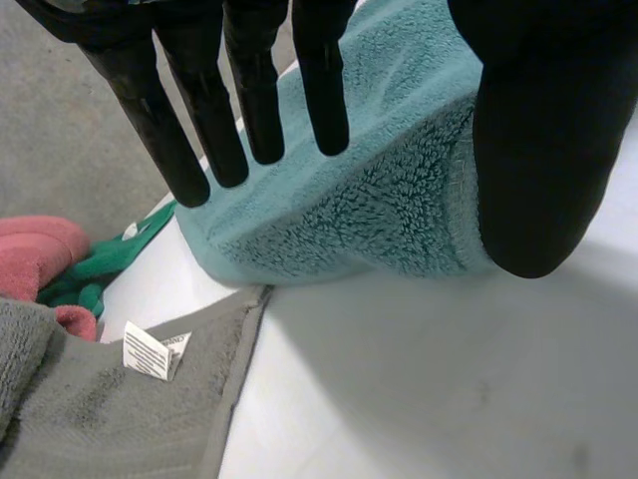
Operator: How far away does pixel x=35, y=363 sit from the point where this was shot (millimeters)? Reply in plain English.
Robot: Pixel x=35, y=363 has a depth from the camera of 253 millimeters.
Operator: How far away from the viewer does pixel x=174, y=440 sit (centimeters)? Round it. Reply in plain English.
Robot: In this image, the depth of pixel x=174, y=440 is roughly 17 centimeters.
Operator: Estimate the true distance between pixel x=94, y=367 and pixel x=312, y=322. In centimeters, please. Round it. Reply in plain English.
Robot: Between pixel x=94, y=367 and pixel x=312, y=322, the distance is 17 centimeters.
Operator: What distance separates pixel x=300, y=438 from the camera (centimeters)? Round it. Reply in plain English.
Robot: From the viewpoint of this photo, pixel x=300, y=438 is 13 centimeters away.
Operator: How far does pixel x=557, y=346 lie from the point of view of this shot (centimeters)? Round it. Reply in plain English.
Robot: The depth of pixel x=557, y=346 is 9 centimeters.
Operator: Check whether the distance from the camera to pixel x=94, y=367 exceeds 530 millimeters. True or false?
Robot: False.
